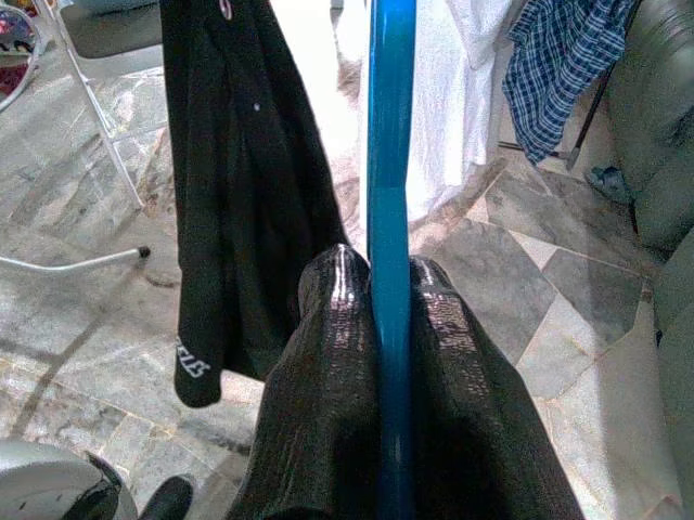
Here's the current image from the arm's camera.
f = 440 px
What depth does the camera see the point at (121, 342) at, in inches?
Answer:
Roughly 37.1in.
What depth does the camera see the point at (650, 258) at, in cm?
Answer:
Roughly 109.1cm.
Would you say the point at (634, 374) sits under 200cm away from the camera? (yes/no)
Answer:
Yes.
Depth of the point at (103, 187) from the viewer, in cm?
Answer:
Roughly 121.9cm.
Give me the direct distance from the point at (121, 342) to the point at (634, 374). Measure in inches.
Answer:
Roughly 42.8in.
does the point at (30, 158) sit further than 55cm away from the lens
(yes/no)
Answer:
Yes.
